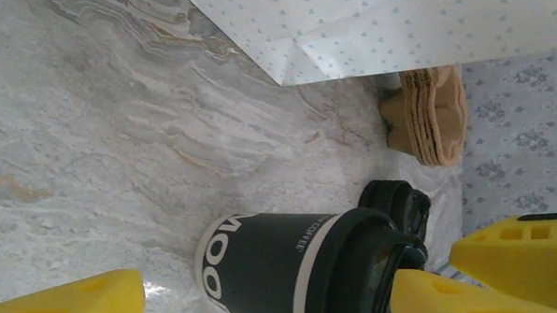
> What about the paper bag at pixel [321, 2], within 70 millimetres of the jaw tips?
No.
